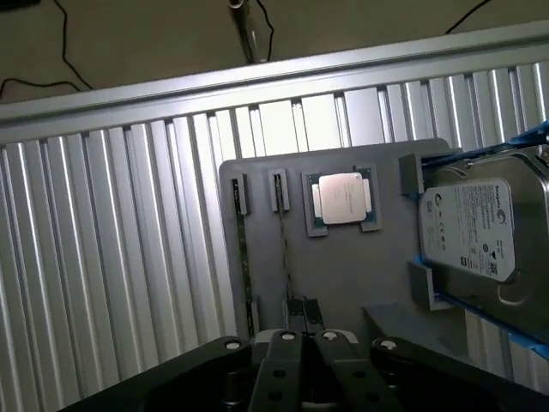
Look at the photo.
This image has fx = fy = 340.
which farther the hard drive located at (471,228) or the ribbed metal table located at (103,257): The ribbed metal table
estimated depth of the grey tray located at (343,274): 11.9 inches
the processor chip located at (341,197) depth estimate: 11.3 inches
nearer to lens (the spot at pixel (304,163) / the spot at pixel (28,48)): The spot at pixel (304,163)
